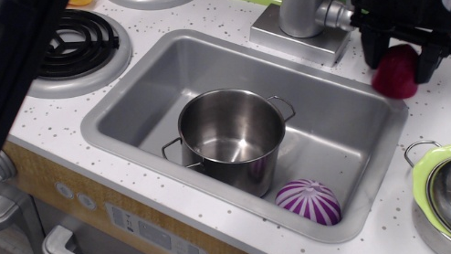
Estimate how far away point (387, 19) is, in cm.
50.1
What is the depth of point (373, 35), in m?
0.493
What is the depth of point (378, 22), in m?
0.497
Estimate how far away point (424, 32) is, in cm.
47.9
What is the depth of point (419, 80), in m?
0.497
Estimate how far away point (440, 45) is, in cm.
46.0
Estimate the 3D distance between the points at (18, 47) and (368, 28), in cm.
38.6
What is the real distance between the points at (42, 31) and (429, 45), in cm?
37.9
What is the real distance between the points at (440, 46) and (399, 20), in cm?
3.9
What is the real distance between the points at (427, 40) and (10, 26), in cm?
39.7
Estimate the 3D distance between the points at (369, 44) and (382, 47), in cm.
2.4
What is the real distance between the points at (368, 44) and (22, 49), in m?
0.395
